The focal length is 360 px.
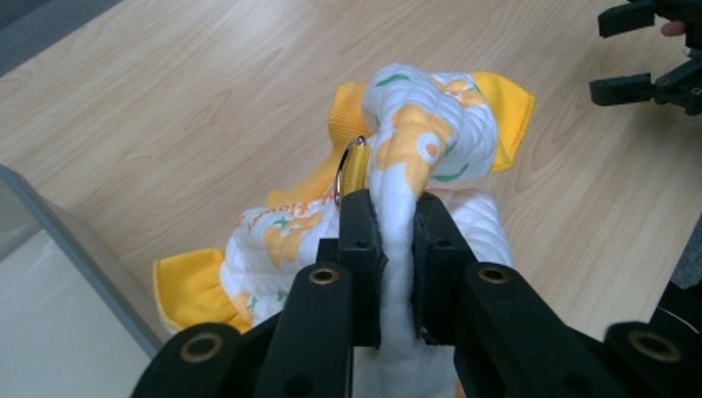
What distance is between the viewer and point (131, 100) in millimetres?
349

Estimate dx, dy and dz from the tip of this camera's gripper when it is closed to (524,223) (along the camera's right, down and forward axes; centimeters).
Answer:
(13.7, 1.3, 19.0)

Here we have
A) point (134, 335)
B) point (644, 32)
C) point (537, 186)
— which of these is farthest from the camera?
point (644, 32)

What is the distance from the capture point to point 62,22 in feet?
3.857

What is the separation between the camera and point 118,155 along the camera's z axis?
1.067 feet

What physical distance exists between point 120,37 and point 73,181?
170mm

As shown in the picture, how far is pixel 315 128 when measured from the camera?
1.109ft

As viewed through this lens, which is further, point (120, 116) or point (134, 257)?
point (120, 116)

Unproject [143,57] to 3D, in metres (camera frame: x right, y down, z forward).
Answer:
(-0.216, -0.147, 0.370)

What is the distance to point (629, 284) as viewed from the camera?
11.19 inches

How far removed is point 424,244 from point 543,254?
0.255 meters

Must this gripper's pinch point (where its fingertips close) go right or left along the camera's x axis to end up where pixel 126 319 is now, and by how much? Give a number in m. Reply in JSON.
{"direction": "left", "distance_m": 0.127}

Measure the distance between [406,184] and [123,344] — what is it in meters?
0.271

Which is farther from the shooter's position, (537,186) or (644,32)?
(644,32)

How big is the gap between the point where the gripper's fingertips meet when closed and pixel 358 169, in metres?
0.025

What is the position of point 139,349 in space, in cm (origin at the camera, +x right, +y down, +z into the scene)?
(-15.6, 11.0, 26.2)

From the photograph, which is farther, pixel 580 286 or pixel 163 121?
pixel 163 121

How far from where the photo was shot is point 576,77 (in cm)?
36.4

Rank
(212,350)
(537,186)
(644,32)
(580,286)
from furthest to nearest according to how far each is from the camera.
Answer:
(644,32) → (537,186) → (580,286) → (212,350)

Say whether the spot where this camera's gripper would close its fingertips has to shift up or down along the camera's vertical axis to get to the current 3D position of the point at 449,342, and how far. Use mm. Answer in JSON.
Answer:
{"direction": "down", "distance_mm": 26}

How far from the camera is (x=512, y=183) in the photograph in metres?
0.318

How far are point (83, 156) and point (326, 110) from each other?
0.743 feet

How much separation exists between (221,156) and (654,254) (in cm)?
37.9

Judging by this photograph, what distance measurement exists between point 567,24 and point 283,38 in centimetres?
31.1

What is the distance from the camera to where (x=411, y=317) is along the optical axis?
8.9cm

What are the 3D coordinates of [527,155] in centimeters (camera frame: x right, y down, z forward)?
(16.2, -4.1, 32.9)

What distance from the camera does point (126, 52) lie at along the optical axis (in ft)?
1.221
